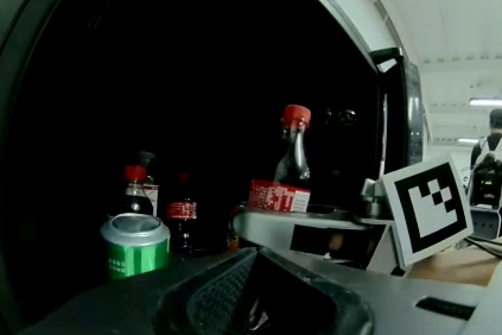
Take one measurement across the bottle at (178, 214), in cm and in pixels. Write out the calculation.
Physical span ~ 5.6 cm
Endpoints: (165, 214), (196, 214)
Apparent span = 196 - 165 = 31 px
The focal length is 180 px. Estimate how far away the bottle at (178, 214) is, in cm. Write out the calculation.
Distance = focal length * physical span / apparent span = 180 * 5.6 / 31 = 32.5 cm
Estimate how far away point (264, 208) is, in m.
0.154
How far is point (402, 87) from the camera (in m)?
0.197
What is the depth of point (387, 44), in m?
1.447
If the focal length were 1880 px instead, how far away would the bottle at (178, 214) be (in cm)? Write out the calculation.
Distance = focal length * physical span / apparent span = 1880 * 5.6 / 31 = 339.6 cm
